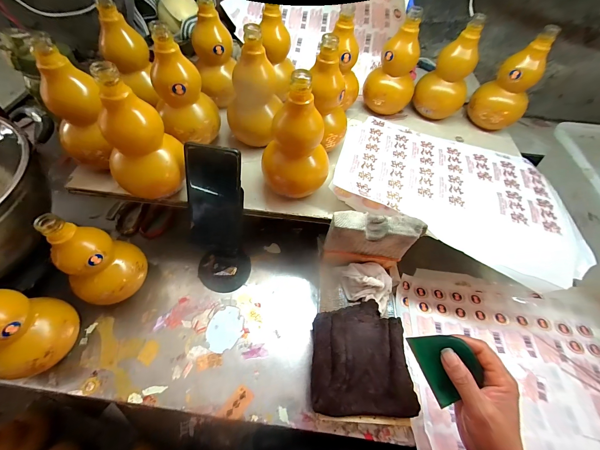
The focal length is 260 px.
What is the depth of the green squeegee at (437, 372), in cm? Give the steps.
Opposite edges: (412, 337), (448, 406)
True span across the view ~ 8.8 cm
Span in the image = sqrt((448 - 412)**2 + (406 - 337)**2) = 78 px
Distance = focal length * true span / span in the image = 260 * 8.8 / 78 = 29.3 cm
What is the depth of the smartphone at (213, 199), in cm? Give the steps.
Opposite edges: (212, 145), (219, 253)
True span across the view ~ 16.4 cm
Span in the image = sqrt((219 - 212)**2 + (253 - 145)**2) = 108 px
Distance = focal length * true span / span in the image = 260 * 16.4 / 108 = 39.5 cm
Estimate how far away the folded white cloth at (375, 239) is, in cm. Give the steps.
Opposite edges: (330, 221), (424, 234)
True span across the view ~ 14.7 cm
Span in the image = sqrt((424 - 330)**2 + (234 - 221)**2) = 95 px
Distance = focal length * true span / span in the image = 260 * 14.7 / 95 = 40.2 cm
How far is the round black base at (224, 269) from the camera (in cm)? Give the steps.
Opposite edges: (197, 271), (250, 271)
True span across the view ~ 9.6 cm
Span in the image = 250 - 197 = 53 px
Distance = focal length * true span / span in the image = 260 * 9.6 / 53 = 47.1 cm
